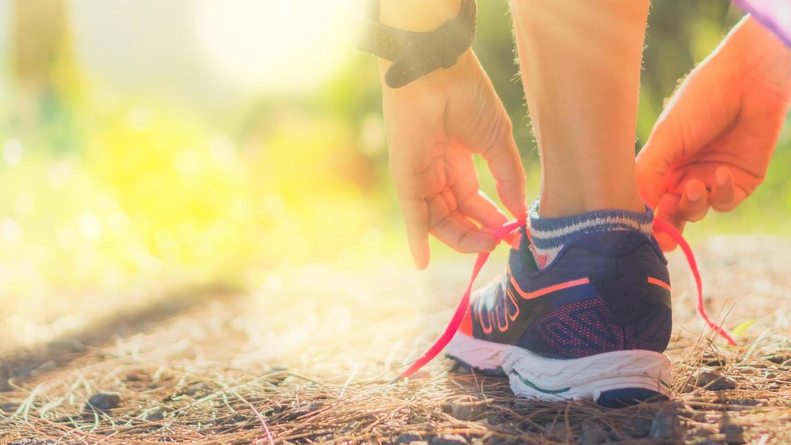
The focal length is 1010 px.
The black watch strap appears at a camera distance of 24.4 in.
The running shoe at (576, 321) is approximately 3.7 in in width.
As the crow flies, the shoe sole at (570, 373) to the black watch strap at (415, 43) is 8.8 in.
